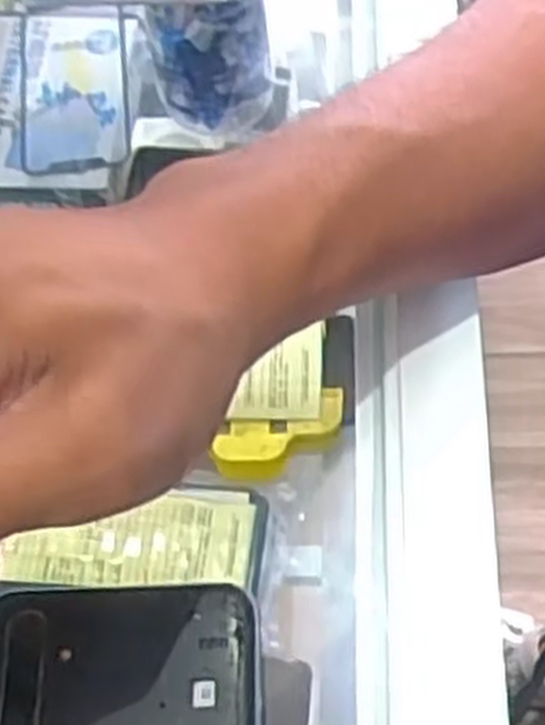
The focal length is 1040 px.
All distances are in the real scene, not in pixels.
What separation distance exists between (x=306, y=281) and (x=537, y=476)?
1239 millimetres

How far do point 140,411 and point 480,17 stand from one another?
0.560 ft

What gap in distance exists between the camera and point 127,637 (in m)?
0.27

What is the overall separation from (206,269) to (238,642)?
9.9 centimetres

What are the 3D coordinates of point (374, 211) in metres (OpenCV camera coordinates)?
(0.026, -0.038, 0.263)

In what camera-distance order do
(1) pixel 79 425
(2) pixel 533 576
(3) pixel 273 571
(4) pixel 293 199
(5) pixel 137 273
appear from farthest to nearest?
(2) pixel 533 576
(3) pixel 273 571
(4) pixel 293 199
(5) pixel 137 273
(1) pixel 79 425

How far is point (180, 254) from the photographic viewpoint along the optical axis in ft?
0.77

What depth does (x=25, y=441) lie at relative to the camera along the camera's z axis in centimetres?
19.3

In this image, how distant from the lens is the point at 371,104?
0.912ft

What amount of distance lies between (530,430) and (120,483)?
4.349ft

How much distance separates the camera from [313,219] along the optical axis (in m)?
0.25

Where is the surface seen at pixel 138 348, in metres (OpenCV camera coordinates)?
(-0.027, -0.003, 0.209)

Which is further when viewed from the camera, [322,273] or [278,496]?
[278,496]

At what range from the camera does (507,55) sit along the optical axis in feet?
0.96

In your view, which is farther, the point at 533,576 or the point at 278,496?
the point at 533,576

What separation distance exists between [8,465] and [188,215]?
0.272 feet

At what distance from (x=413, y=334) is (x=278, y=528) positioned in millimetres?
256

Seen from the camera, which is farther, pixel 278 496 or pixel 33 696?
pixel 278 496

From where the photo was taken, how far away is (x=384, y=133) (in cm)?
27.0

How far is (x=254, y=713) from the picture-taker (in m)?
0.26

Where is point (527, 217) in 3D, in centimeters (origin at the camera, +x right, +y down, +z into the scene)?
(7.4, -4.2, 29.7)

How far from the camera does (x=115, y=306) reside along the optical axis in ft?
0.69

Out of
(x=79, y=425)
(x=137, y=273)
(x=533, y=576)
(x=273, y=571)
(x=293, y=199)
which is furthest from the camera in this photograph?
(x=533, y=576)
